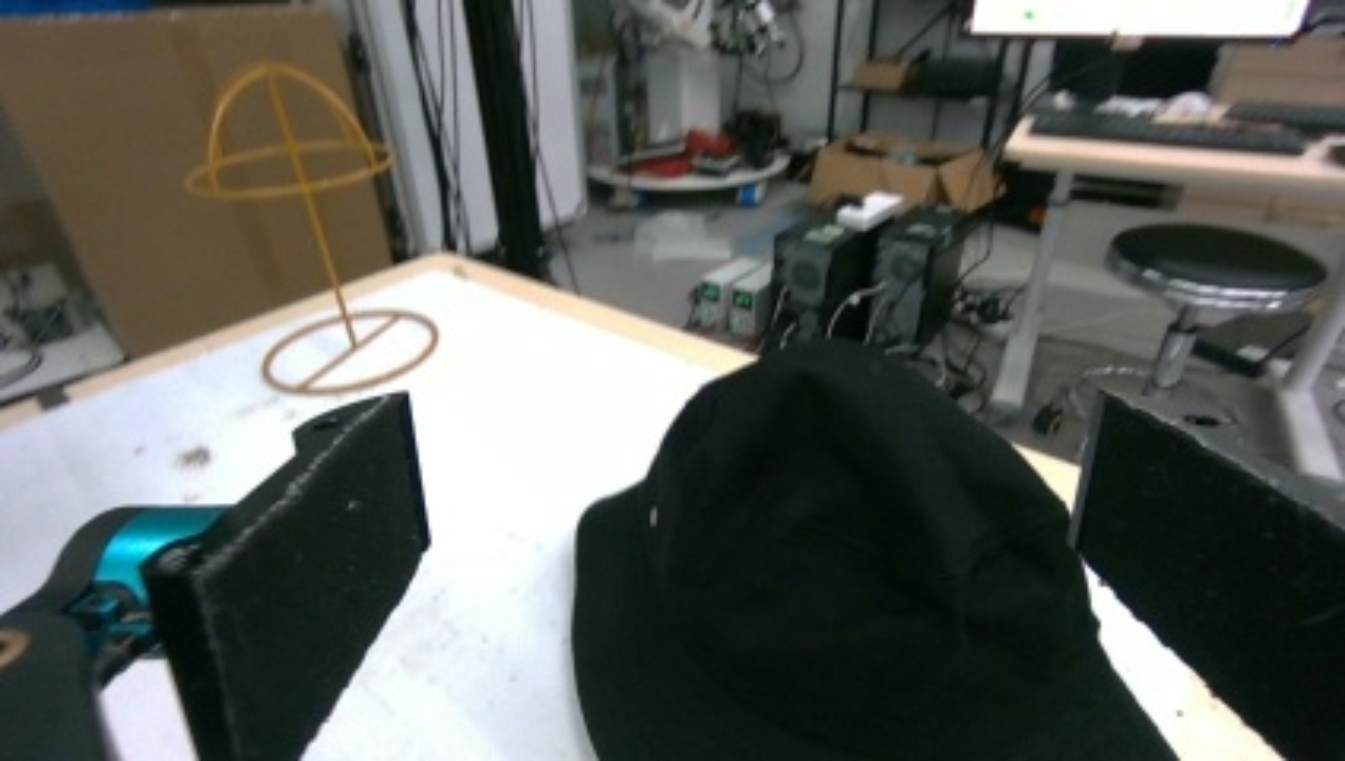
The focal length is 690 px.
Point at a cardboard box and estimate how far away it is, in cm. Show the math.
Location: (937, 172)
Endpoints: (817, 167), (995, 175)
Size in the image = √((995 - 817)² + (175 - 167)²) = 178 px
Physical size ≈ 66.1 cm
Distance = focal length × physical size / size in the image = 690 × 66.1 / 178 = 256.2 cm
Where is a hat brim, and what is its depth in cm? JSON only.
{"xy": [661, 715], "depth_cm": 30.7}
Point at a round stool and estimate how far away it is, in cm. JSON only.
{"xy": [1216, 267], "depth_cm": 117.5}
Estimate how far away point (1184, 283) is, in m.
1.148
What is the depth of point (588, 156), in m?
3.129
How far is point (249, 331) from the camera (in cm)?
75.6
